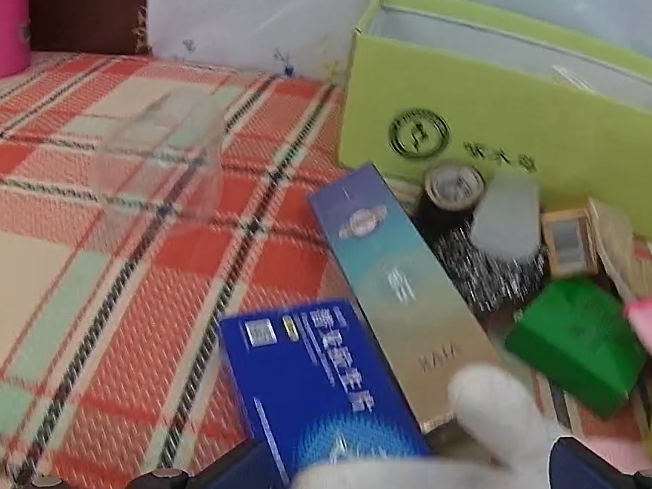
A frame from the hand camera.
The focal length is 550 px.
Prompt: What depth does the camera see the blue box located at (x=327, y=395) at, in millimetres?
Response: 193 millimetres

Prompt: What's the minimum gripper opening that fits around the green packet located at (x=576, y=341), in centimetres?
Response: 6.0 centimetres

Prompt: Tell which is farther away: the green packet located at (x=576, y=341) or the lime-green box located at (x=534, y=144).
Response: The lime-green box

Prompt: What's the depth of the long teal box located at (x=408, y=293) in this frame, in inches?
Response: 8.9 inches

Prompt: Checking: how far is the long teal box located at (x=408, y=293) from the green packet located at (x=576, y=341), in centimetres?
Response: 7.9 centimetres

